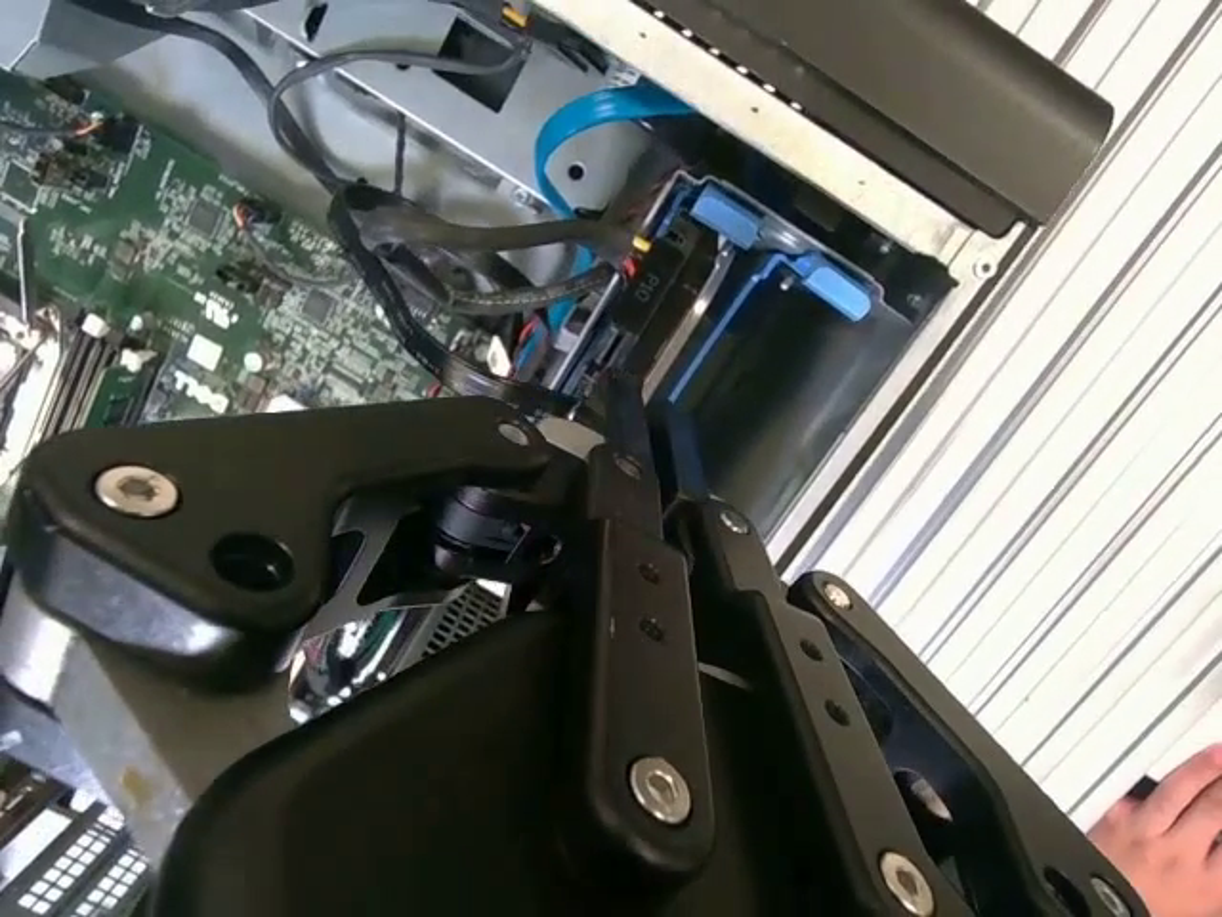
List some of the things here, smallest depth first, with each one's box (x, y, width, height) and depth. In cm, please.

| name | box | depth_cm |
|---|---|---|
| blue drive bracket | [670, 252, 208, 151] | 17.6 |
| green motherboard | [0, 75, 432, 370] | 33.2 |

